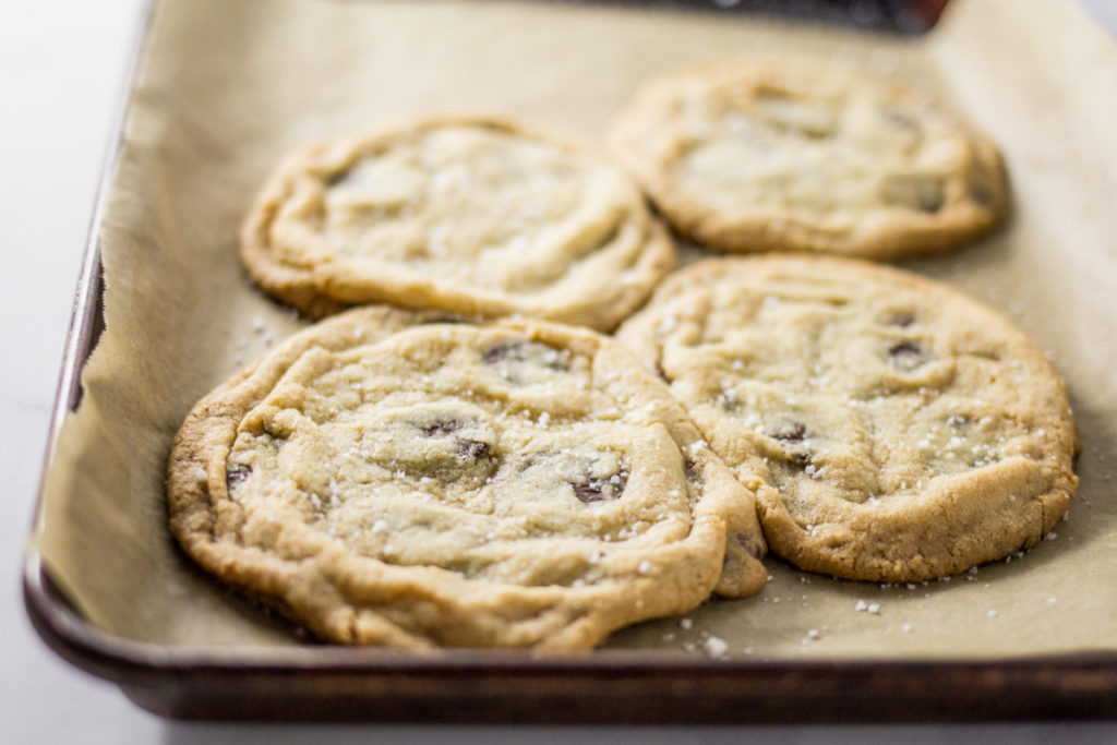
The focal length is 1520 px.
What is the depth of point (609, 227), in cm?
35.3
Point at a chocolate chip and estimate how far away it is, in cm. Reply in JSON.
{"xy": [524, 353], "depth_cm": 31.6}
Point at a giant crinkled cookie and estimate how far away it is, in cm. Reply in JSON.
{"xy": [458, 484], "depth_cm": 28.5}
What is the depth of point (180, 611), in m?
0.262
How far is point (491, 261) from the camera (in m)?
0.340
